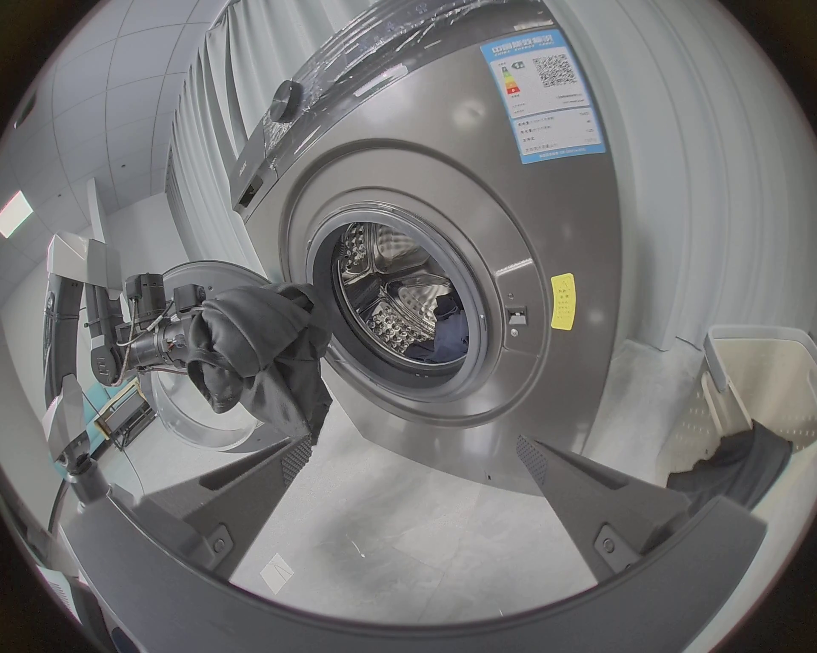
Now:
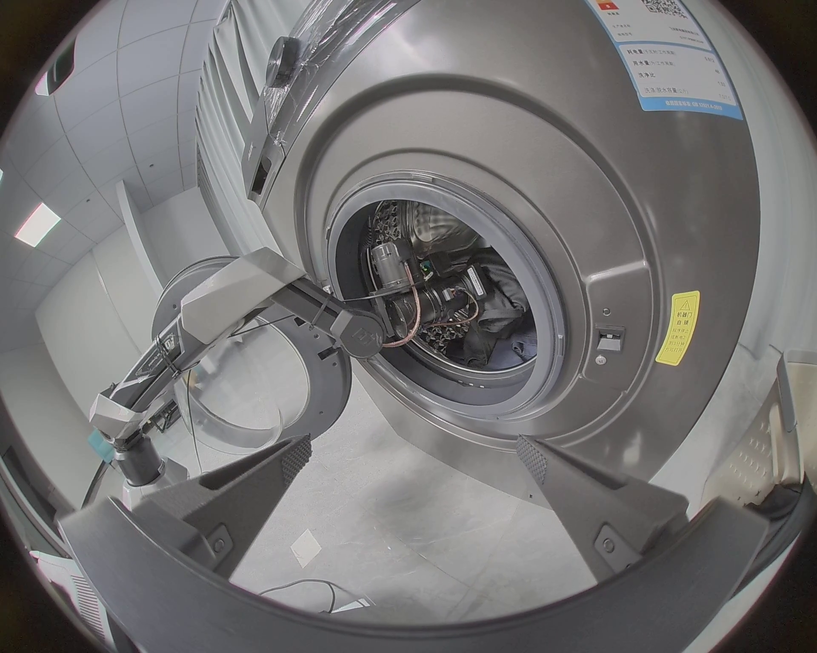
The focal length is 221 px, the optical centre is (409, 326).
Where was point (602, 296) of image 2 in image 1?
[506, 285]
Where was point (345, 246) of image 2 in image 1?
[321, 257]
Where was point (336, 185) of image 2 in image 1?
[319, 207]
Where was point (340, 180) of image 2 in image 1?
[323, 203]
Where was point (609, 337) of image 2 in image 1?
[517, 314]
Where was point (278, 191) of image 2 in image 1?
[265, 207]
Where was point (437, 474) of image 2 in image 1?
[403, 470]
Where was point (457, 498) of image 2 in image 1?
[423, 490]
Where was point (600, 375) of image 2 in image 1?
[517, 345]
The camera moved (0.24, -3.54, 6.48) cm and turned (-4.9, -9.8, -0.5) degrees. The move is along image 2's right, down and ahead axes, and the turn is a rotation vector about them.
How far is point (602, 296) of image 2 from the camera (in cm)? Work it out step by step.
In image 1: (506, 285)
Lens distortion: too large to triangulate
Depth ≈ 11.6 cm
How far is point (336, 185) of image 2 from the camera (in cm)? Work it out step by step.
In image 1: (319, 207)
Lens distortion: too large to triangulate
Depth ≈ 21.0 cm
